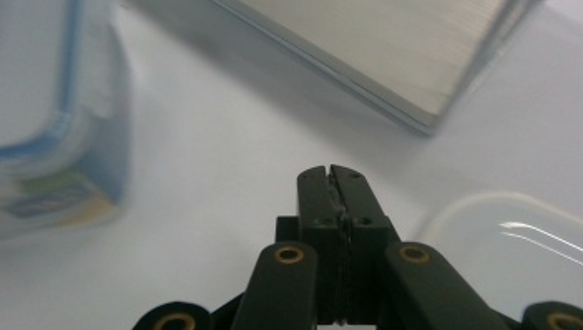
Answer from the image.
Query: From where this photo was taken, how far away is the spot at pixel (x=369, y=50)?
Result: Looks like 21.2 cm.
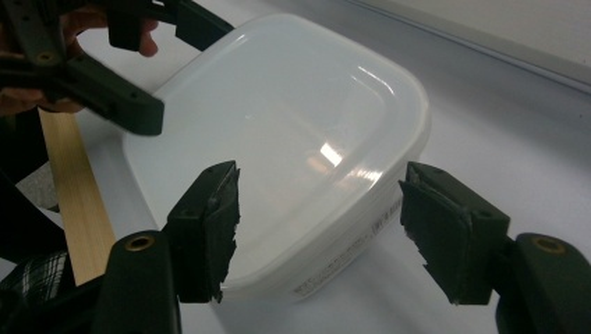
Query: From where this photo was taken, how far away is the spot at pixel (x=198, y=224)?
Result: Looks like 6.2 cm.
